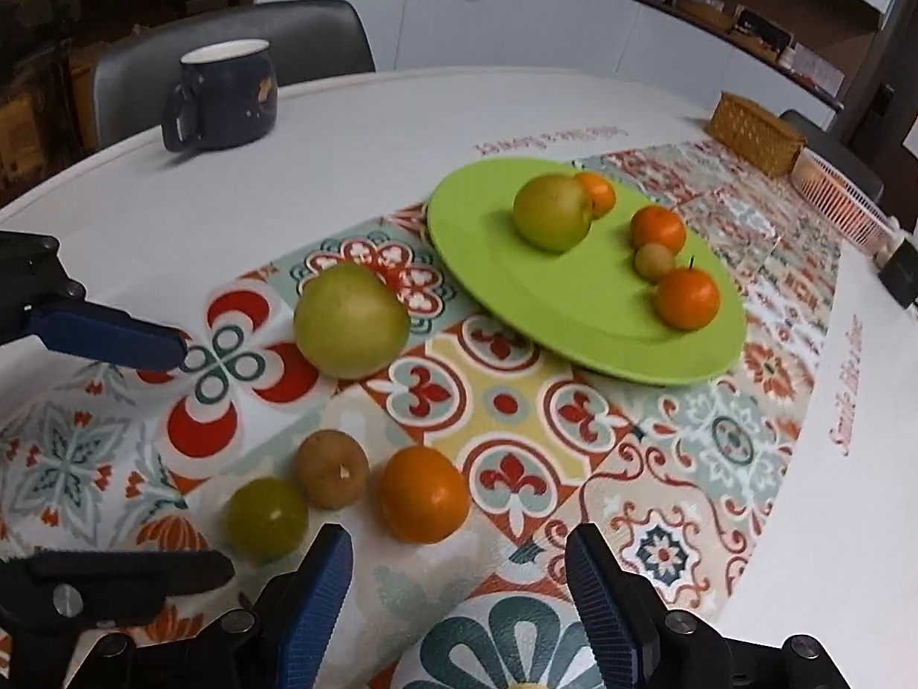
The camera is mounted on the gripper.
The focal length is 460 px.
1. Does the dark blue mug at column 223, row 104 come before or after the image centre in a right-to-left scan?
after
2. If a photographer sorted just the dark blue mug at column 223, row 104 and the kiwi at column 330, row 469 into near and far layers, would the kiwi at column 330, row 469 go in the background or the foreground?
the foreground
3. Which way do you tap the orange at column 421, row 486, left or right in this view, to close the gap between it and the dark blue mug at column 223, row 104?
left
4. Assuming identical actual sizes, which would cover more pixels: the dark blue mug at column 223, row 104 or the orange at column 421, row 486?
the orange
